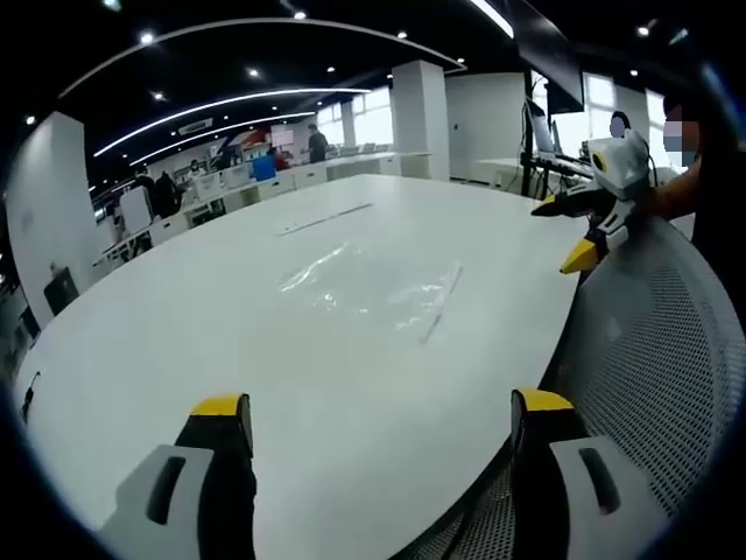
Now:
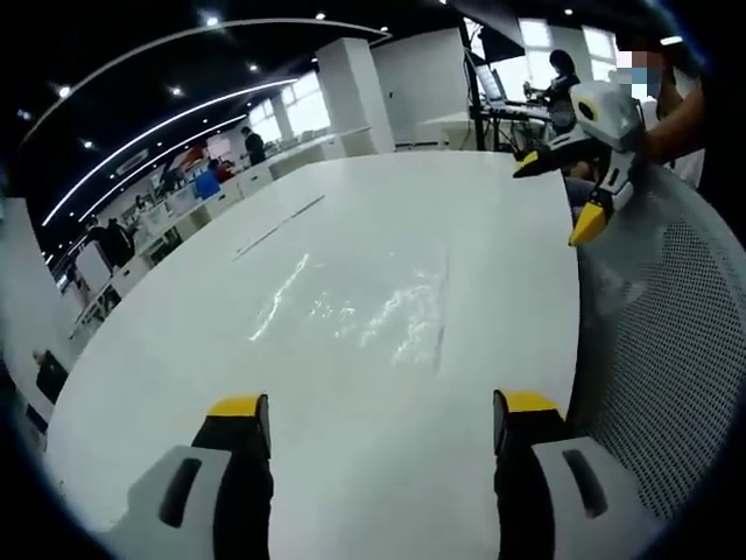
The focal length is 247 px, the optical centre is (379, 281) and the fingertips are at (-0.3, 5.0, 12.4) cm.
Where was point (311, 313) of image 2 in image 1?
[326, 296]
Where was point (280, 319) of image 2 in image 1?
[297, 295]
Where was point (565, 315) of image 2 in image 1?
[546, 334]
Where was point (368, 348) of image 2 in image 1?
[366, 333]
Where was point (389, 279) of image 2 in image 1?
[403, 279]
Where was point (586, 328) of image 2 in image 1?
[565, 346]
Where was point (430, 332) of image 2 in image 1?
[423, 327]
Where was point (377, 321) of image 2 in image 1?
[380, 311]
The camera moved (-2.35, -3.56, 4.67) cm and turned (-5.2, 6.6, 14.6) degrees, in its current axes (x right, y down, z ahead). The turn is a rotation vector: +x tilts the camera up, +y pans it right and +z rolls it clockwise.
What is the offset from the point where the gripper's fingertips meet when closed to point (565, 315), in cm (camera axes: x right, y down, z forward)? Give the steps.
In image 1: (546, 334)
Lens distortion: too large to triangulate
Depth by eye ~ 19.8 cm
Right of the camera ~ 19.1 cm
Down from the camera ~ 3.5 cm
From the fingertips = (right, down, depth) - fingertips = (19.1, 3.5, 19.8) - (-0.3, 5.0, 12.4) = (19.4, -1.5, 7.4) cm
Between the fingers? no
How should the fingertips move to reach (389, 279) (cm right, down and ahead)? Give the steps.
In image 1: (403, 279)
Lens distortion: small
Corrected for the turn = (403, 279) rotated by (5.2, -6.6, -14.6) degrees = (371, 254)
Parallax in y = 254 - 279 = -25 px
Pixels from centre = 254 - 281 = -27 px
Depth = (focal length * move down - pixels from centre * move ahead) / parallax = (247 * (-3.56) - (-27) * 4.67) / (-25) = (-879.32 - (-126.09)) / (-25) = -753.23 / (-25) = 30.1 cm
Right of the camera = (x - centre x) * depth / focal length = (389 - 379) * 30.1 / 247 = 1.2 cm
Down from the camera = (y - centre y) * depth / focal length = (279 - 281) * 30.1 / 247 = -0.2 cm
From the fingertips = (right, down, depth) - fingertips = (1.2, -0.2, 30.1) - (-0.3, 5.0, 12.4) = (1.5, -5.2, 17.7) cm
Between the fingers? no
